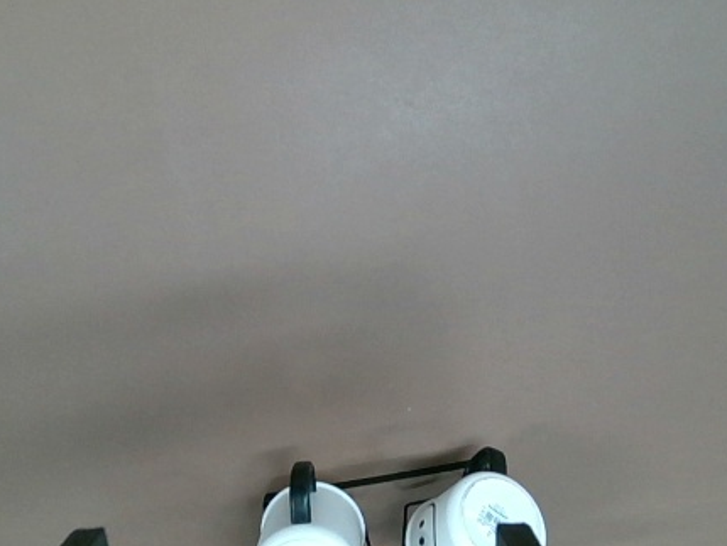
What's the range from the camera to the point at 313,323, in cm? 61.9 cm
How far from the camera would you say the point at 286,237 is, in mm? 606 mm
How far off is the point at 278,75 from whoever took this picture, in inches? 22.9 in
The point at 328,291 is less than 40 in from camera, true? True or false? true
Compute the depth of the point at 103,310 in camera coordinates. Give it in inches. 24.0 in
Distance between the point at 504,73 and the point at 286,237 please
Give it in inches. 9.6 in
